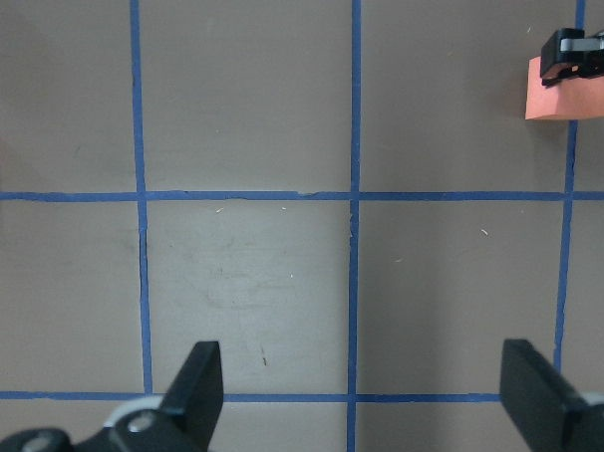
how much to nudge the hand left or right for the orange block at column 579, row 99
A) 223 mm to the right
B) 223 mm to the left
Answer:
A
what's the forward distance to the orange block at column 579, row 99 from the fingertips along the approach axis
A) 97 mm
B) 580 mm
C) 320 mm
D) 176 mm
Answer:
C
How far up or down in the gripper frame must the TCP shift to be aligned with the orange block at column 579, row 99?
A) 109 mm up
B) 109 mm down
Answer:
A
